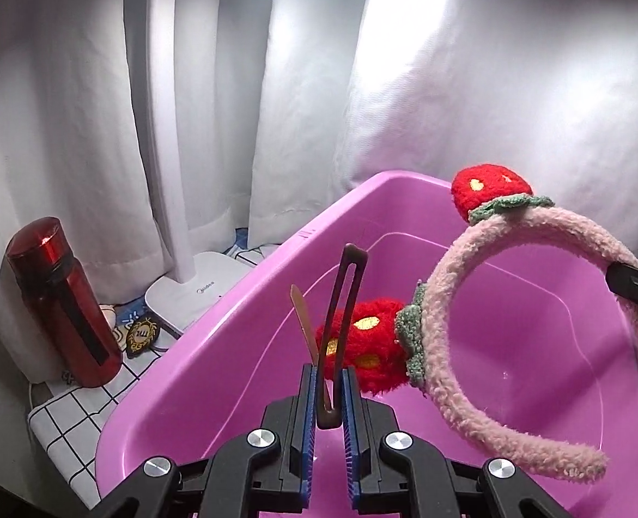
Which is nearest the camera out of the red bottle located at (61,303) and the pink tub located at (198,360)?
the pink tub
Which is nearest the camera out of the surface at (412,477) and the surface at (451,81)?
the surface at (412,477)
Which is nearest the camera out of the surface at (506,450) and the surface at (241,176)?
the surface at (506,450)
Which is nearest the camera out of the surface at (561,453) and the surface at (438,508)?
the surface at (438,508)
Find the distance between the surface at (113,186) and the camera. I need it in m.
0.314 metres
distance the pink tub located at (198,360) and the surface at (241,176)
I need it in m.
0.409 metres
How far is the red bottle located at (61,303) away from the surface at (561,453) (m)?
0.380 metres
